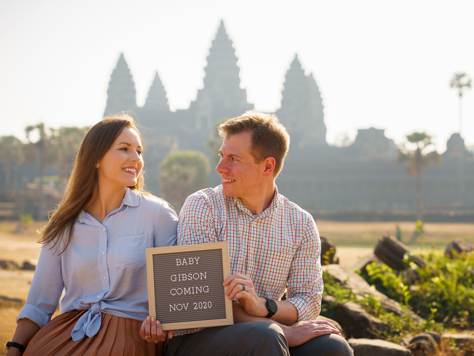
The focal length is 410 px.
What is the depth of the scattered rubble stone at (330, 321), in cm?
331.4
